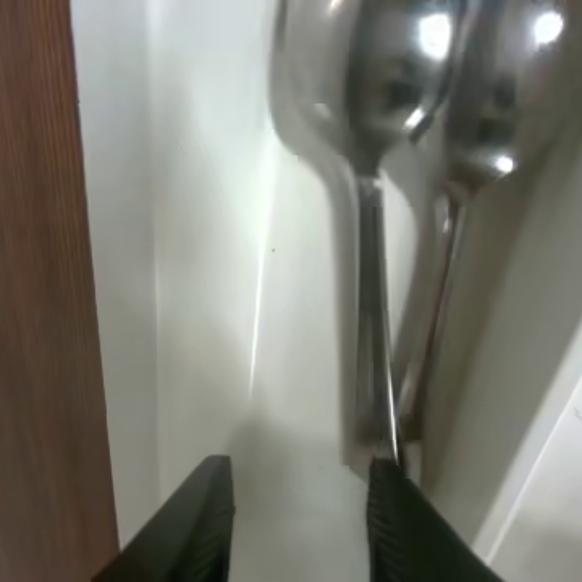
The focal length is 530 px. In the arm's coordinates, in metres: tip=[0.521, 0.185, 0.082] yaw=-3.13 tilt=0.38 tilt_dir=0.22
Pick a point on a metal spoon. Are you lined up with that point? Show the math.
Metal spoon: pixel (371, 194)
Where the gripper would land: (389, 287)
Offset right in the picture ≈ -0.008 m
Offset up in the picture ≈ 0.028 m
Picture right, in the arm's axes = (cos(yaw), sin(yaw)) = (cos(-3.13), sin(-3.13)) = (-1.000, -0.012)
Picture up, in the arm's axes = (-sin(yaw), cos(yaw)) = (0.012, -1.000)
Move = offset right × picture right + offset up × picture up = -0.008 × (-1.000, -0.012) + 0.028 × (0.012, -1.000) = (0.008, -0.028) m
Goal = tip + move = (0.521, 0.185) + (0.008, -0.028) = (0.529, 0.157) m
Distance to move = √(0.008² + (-0.028)²) = 0.029 m
Lined up (within 0.02 m)? 0.029 ≥ 0.02, so no
